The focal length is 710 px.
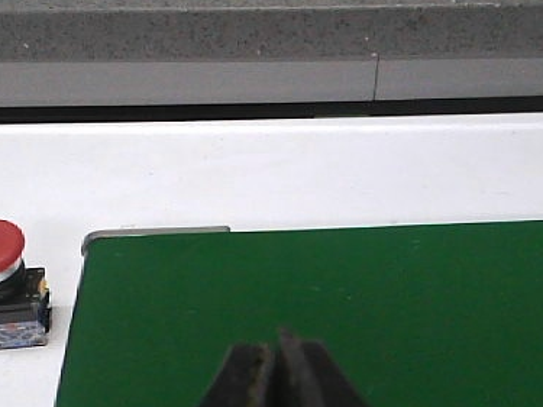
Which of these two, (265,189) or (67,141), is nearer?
(265,189)

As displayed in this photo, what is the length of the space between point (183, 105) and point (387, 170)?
0.17 m

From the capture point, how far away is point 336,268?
1.194 ft

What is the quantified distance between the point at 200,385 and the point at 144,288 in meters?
0.06

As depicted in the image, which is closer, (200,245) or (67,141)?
(200,245)

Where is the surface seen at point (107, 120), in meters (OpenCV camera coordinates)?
(-0.131, -0.066, 0.569)

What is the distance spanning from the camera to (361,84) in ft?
1.81

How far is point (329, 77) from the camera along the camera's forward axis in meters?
0.54

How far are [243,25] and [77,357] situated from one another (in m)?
0.27

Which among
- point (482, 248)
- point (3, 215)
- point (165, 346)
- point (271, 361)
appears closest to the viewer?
point (271, 361)

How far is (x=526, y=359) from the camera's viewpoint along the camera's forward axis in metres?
0.32

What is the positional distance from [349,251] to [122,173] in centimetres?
21.6

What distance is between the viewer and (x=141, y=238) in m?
0.38

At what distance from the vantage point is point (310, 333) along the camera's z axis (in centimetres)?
33.7

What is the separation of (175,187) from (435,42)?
0.21 metres

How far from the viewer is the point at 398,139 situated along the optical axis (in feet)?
1.78

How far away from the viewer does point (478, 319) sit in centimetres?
34.0

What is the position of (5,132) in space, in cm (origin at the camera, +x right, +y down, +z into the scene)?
(-20.7, -5.5, 55.6)

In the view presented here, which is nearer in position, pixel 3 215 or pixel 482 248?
pixel 482 248

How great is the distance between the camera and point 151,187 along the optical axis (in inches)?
20.04

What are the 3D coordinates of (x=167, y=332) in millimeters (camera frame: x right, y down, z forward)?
(-50, 62, 338)

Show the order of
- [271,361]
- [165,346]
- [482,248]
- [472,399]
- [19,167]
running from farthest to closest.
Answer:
[19,167] → [482,248] → [165,346] → [472,399] → [271,361]

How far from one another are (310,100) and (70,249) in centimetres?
21.9
